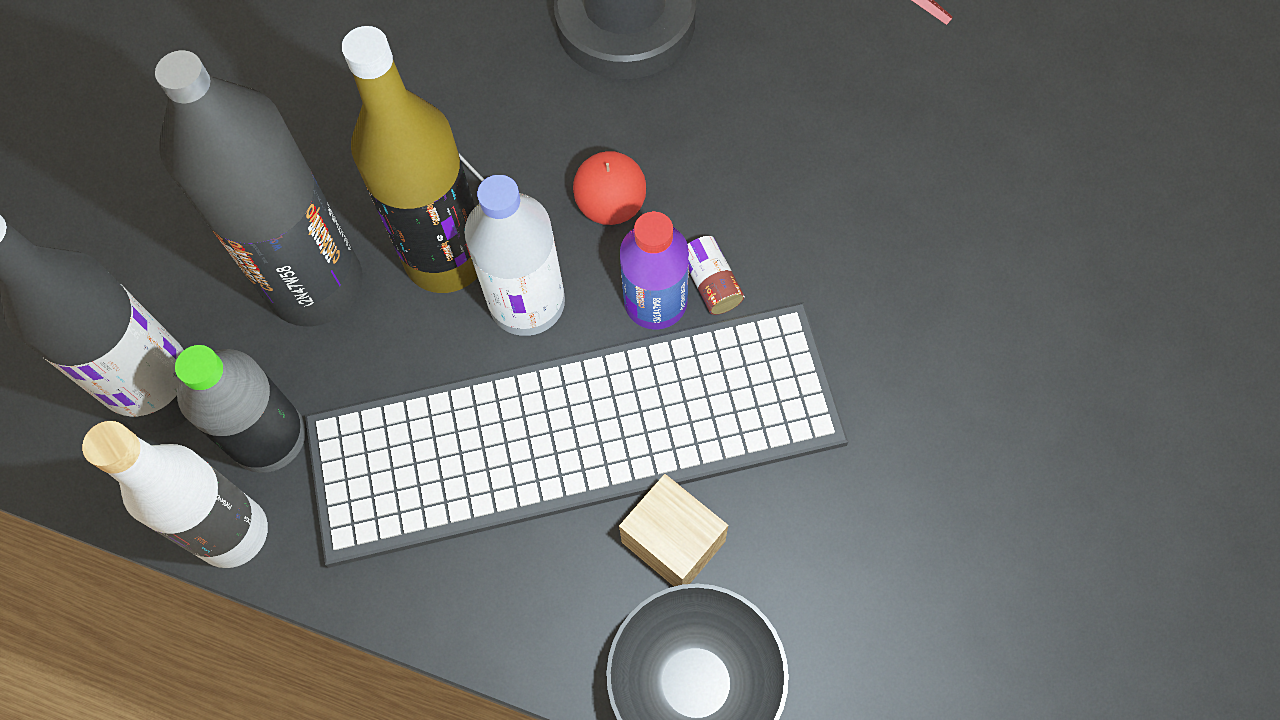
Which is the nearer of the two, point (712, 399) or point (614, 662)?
point (614, 662)

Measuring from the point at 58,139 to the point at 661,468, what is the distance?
0.658 meters

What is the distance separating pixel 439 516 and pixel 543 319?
0.188 meters

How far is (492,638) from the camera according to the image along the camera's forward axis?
929 millimetres

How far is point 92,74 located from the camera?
114.2cm

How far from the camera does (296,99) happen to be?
112.5 centimetres

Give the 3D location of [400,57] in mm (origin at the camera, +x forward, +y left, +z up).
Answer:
(1141, 231, 292)

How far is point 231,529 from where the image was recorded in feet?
2.944

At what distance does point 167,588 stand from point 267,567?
71.7 centimetres

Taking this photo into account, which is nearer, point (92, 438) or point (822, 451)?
point (92, 438)

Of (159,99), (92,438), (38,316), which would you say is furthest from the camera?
(159,99)

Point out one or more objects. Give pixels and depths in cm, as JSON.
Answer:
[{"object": "keyboard", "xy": [569, 433], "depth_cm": 97.3}, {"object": "block", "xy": [673, 532], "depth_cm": 90.2}]

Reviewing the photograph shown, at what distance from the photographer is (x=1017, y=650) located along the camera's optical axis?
915 mm

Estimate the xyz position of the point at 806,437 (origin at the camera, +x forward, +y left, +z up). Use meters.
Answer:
(0.967, -0.136, -0.063)

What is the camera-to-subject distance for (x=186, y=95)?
76.6 cm

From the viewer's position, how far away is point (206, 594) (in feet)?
5.157

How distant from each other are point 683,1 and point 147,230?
538mm

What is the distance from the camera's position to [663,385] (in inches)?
39.00
